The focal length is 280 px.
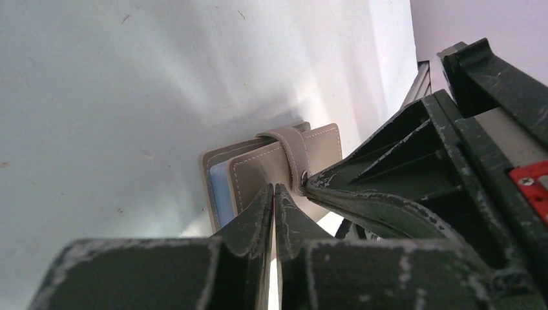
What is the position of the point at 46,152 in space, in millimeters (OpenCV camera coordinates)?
(-81, -1, 97)

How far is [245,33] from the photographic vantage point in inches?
6.58

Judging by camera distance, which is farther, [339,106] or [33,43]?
[339,106]

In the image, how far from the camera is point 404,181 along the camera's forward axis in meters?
0.116

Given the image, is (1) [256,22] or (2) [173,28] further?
(1) [256,22]

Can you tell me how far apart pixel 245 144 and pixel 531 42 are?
546 mm

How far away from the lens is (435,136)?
0.380 feet

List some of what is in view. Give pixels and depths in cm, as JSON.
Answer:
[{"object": "strap", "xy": [294, 148], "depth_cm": 16.3}, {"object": "light blue card", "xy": [219, 186], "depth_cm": 14.0}]

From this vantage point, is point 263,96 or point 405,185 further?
point 263,96

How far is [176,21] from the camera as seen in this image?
5.21 inches

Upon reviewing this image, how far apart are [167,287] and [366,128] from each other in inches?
12.51

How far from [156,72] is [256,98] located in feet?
0.220

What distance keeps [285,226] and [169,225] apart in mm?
74

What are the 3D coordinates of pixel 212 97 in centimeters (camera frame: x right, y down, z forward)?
(-3.4, -3.2, 15.1)

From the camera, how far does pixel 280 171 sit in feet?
0.520

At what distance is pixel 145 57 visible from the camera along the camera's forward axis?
122mm

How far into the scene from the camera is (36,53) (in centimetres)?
9.4

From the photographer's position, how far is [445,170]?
107 millimetres
